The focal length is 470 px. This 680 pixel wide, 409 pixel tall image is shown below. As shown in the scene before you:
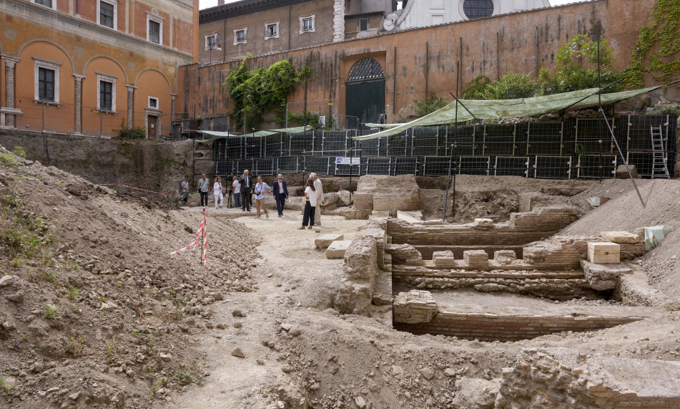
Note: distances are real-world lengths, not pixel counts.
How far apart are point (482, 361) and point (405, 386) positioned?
1004mm

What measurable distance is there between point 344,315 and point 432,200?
11.1 metres

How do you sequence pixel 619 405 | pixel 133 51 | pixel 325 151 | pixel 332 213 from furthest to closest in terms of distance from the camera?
pixel 133 51, pixel 325 151, pixel 332 213, pixel 619 405

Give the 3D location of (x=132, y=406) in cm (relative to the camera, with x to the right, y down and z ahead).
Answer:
(-143, 140, 343)

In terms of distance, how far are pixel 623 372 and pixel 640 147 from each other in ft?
43.0

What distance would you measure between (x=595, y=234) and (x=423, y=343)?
626cm

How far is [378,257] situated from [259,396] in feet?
17.0

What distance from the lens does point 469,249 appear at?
1134 cm

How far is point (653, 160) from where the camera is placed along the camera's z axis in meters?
13.7

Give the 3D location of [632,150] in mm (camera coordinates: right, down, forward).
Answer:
(9136, -1695, 13999)

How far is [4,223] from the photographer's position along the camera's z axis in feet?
15.1

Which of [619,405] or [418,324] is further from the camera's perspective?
[418,324]

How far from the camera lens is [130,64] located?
1051 inches

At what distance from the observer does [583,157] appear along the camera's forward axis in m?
14.7

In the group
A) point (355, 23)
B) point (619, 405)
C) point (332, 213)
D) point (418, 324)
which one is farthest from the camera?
point (355, 23)

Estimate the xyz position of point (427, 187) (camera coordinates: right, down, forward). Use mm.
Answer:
(3336, -647, 17484)

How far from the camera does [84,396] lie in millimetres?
3265

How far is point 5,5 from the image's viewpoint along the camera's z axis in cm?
2164

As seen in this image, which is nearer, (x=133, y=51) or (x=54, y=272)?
(x=54, y=272)

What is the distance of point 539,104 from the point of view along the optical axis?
48.1ft

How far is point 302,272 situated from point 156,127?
2388 centimetres

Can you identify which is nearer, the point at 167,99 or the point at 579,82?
the point at 579,82

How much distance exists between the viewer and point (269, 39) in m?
34.8
